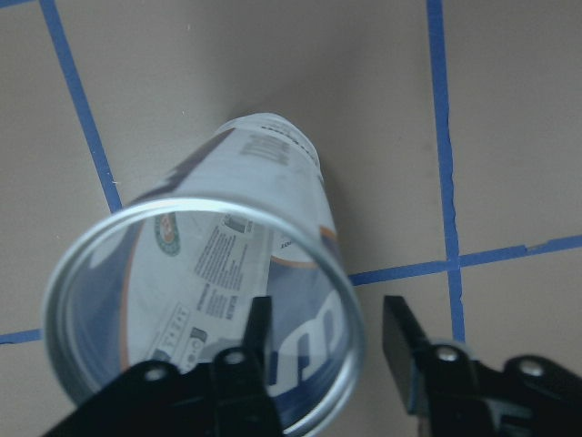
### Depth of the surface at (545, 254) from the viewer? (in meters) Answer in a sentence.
From where the picture was taken, the surface at (545, 254) is about 0.32 meters away.

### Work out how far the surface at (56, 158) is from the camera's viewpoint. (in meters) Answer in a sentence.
The camera sees the surface at (56, 158) at a depth of 0.30 meters.

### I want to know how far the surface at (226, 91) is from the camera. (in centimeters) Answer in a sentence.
The distance between the lens and the surface at (226, 91) is 28 centimeters.

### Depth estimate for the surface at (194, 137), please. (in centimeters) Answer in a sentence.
The camera is separated from the surface at (194, 137) by 29 centimeters.

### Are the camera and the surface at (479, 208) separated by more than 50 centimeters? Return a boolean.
False

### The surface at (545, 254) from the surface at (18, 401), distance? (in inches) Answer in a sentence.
The surface at (545, 254) and the surface at (18, 401) sit about 18 inches from each other.

